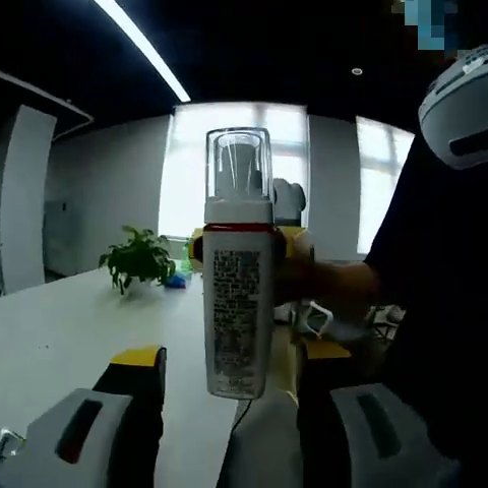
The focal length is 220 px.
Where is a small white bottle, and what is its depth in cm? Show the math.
Pixel: (240, 229)
Opposite edges: (203, 263), (272, 263)
Size in pixels = 272 - 203 = 69 px
Actual size: about 2.8 cm
Depth = focal length * actual size / size in pixels = 220 * 2.8 / 69 = 8.9 cm
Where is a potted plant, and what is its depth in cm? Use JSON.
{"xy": [140, 258], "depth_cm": 97.5}
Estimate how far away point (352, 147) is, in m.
2.077
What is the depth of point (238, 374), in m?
0.086
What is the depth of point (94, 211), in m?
2.680
